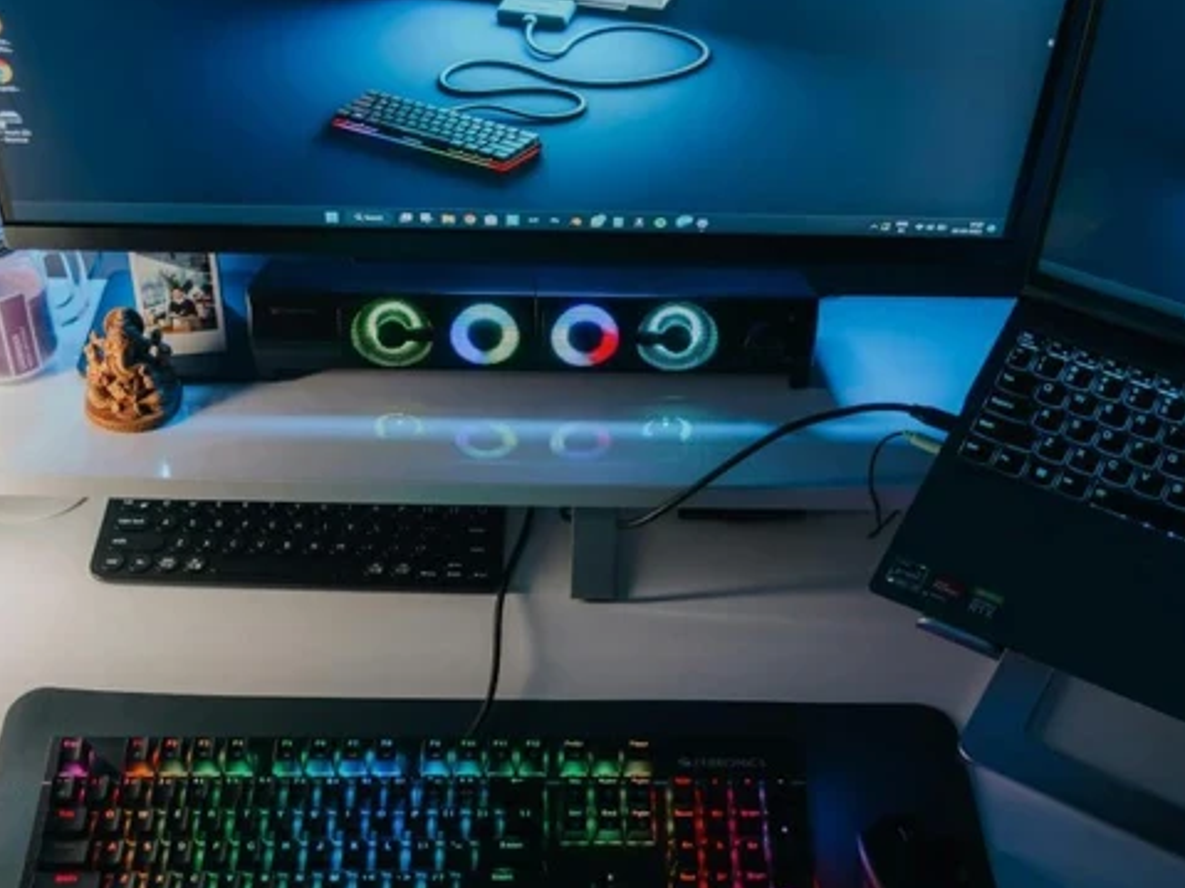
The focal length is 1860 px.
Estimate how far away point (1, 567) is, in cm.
118.9
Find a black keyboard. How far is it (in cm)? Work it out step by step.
Position in the image: (411, 857)
Edges: (25, 864), (805, 857)
Apparent size = sqrt((805 - 25)^2 + (864 - 857)^2) = 780 px
Real size: about 42.1 cm
Distance = focal length * real size / apparent size = 1860 * 42.1 / 780 = 100.4 cm
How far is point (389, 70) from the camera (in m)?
1.047
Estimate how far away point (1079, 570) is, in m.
1.055
